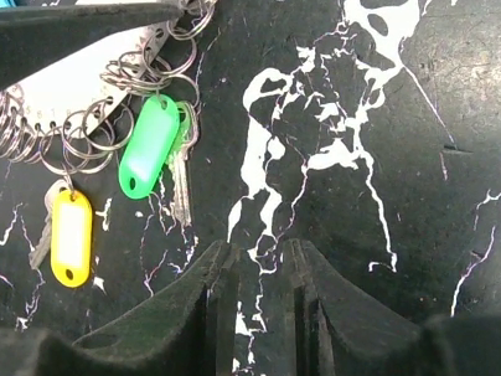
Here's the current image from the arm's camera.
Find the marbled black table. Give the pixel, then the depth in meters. column 468, row 68, 0.16 metres
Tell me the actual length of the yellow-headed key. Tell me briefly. 0.05 metres.
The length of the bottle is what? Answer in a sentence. I can't answer that: there isn't a bottle in the photo.
